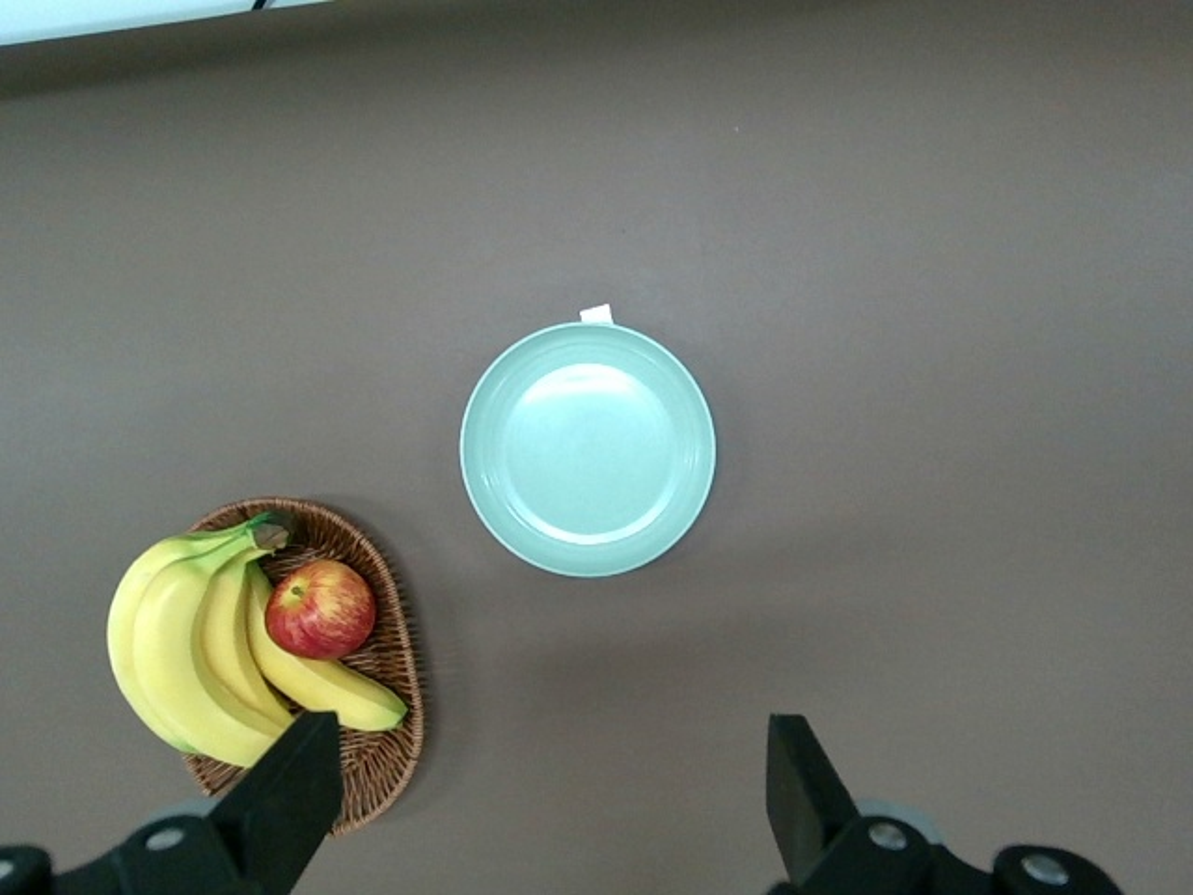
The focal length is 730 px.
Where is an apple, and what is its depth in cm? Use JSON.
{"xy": [321, 614], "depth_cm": 53.0}
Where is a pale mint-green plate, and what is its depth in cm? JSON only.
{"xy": [586, 437], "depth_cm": 57.7}
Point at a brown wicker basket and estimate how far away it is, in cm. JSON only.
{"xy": [379, 763], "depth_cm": 59.1}
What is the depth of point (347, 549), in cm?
57.2
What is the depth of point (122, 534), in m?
0.607
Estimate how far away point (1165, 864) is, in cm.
57.9
